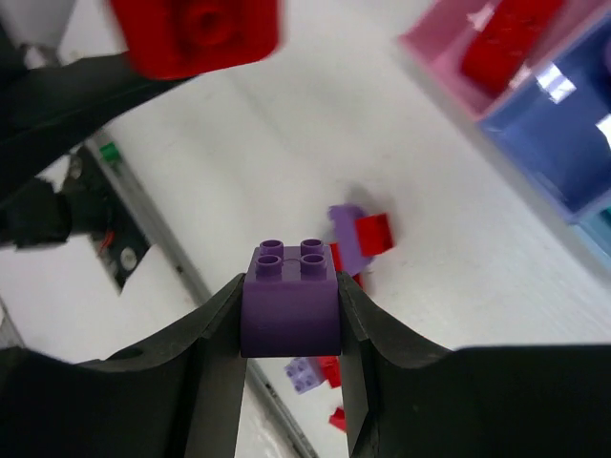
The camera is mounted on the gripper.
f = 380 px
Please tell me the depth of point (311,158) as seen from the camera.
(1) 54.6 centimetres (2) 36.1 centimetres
2
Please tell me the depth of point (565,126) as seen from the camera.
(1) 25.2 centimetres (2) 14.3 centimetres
1
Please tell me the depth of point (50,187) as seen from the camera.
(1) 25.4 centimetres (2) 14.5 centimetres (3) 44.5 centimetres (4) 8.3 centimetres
3
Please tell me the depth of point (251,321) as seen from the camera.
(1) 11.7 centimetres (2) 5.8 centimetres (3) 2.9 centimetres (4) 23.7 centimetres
1
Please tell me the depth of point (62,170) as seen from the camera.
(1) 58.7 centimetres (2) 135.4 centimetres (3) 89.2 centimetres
1
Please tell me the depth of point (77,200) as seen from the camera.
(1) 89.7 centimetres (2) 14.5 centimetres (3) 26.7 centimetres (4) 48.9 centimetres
4
